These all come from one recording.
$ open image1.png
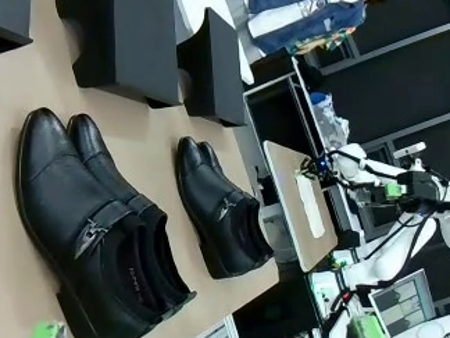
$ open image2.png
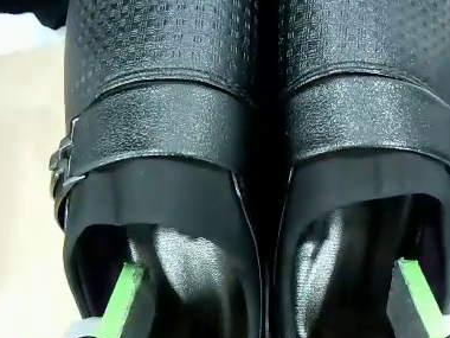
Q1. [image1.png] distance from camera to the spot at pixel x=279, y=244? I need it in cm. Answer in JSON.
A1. {"result_cm": 211}

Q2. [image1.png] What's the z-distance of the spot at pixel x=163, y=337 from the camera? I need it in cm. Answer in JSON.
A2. {"result_cm": 66}

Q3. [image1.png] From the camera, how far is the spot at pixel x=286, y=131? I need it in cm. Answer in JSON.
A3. {"result_cm": 492}

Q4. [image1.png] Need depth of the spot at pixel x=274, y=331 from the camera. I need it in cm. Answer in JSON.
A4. {"result_cm": 211}

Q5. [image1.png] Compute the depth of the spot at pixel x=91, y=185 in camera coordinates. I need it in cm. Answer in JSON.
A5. {"result_cm": 52}

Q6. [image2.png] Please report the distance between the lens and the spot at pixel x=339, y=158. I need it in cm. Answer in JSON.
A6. {"result_cm": 11}

